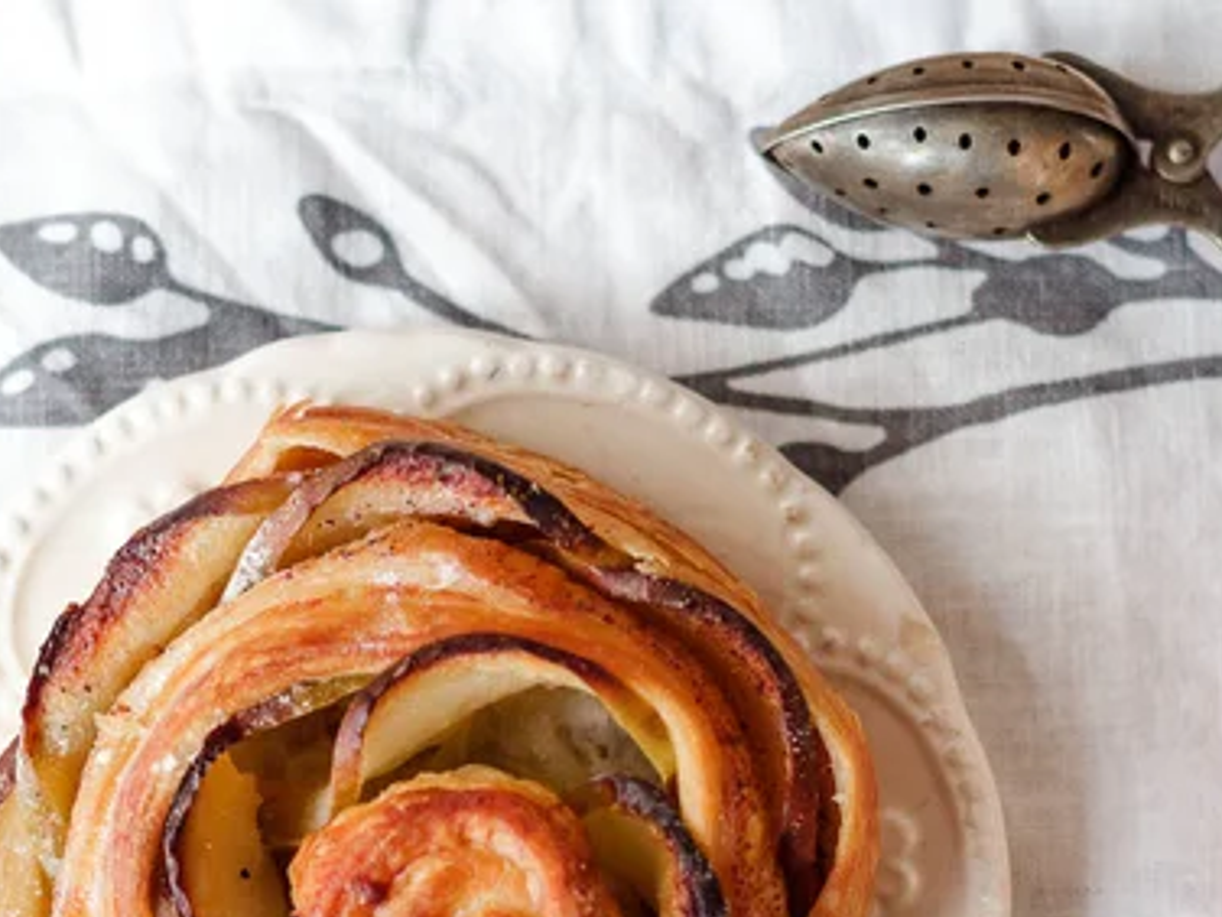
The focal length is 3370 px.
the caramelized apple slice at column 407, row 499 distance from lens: 39.9 cm
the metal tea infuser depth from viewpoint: 44.0 cm
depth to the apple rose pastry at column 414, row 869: 38.3 cm
